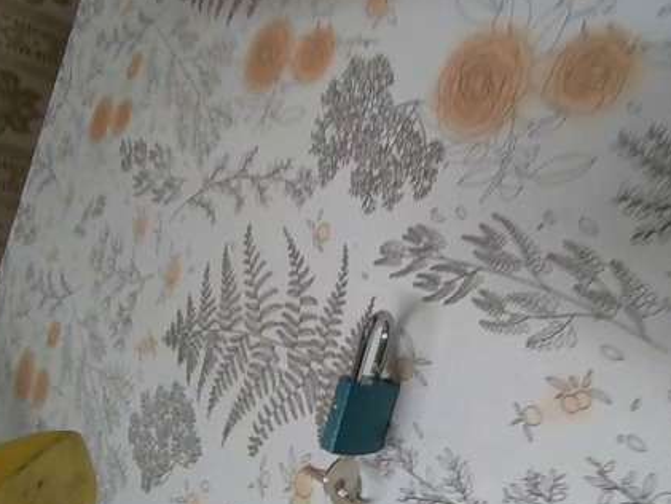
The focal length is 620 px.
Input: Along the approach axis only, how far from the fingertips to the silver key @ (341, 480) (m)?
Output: About 0.084 m
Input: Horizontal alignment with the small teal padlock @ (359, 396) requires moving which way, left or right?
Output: Left
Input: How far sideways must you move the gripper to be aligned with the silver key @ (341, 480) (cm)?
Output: 1.8 cm left
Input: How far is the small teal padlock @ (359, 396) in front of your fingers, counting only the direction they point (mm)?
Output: About 92 mm
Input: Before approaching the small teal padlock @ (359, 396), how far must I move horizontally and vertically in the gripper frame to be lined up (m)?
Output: 0.011 m left, 0.068 m down
